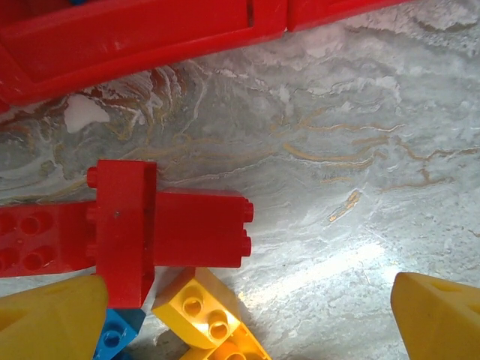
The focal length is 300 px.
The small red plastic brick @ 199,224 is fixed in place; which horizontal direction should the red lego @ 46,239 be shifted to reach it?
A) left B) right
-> B
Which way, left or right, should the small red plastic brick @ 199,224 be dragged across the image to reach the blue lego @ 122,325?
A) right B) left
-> B
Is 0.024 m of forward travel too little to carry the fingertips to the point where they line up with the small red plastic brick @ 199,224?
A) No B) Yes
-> B
